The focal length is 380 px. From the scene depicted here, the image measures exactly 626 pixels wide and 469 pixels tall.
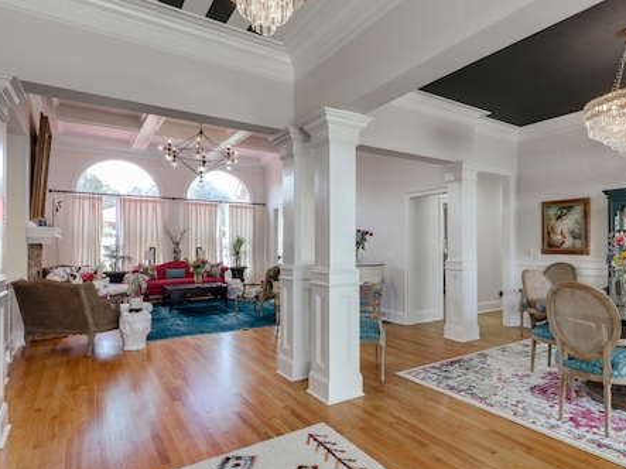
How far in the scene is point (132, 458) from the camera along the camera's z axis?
248 centimetres

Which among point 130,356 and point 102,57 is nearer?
point 102,57

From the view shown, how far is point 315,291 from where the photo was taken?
3.40 metres

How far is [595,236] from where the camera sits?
4.68 meters

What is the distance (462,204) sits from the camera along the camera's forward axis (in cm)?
504

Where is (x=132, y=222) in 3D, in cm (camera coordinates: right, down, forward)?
(-437, -28, 1023)

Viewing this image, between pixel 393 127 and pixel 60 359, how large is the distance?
15.2ft

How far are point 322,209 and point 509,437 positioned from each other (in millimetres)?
2193

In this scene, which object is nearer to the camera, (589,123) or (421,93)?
(589,123)

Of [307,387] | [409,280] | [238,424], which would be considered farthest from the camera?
[409,280]

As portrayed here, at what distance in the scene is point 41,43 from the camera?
2912 millimetres

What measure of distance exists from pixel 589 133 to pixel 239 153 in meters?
8.97

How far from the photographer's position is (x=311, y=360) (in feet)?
11.3

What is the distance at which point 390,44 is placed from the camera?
256cm

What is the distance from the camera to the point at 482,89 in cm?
421

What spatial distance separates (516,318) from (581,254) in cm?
139

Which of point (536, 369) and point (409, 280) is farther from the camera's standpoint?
point (409, 280)

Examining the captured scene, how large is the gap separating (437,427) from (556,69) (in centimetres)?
357

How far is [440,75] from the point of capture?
8.03ft

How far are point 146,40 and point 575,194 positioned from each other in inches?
208

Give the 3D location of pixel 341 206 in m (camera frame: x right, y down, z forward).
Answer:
(0.26, -0.23, 3.26)

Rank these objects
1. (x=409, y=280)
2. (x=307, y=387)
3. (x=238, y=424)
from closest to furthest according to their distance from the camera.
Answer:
1. (x=238, y=424)
2. (x=307, y=387)
3. (x=409, y=280)

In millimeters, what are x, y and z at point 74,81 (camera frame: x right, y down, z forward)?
(-1629, -1063, 2967)
